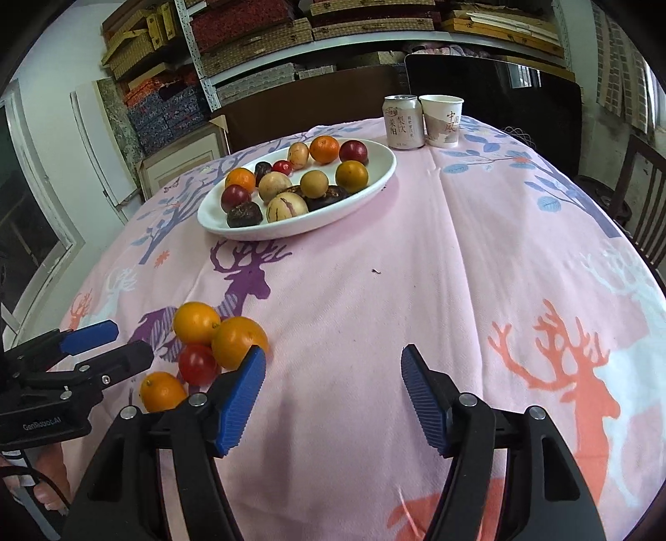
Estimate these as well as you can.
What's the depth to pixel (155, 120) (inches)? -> 39 in
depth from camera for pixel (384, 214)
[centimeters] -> 25 cm
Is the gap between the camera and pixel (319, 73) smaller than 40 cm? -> no
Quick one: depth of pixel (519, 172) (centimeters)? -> 24 cm
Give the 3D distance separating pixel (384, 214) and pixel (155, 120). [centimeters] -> 159 cm
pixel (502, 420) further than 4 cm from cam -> yes
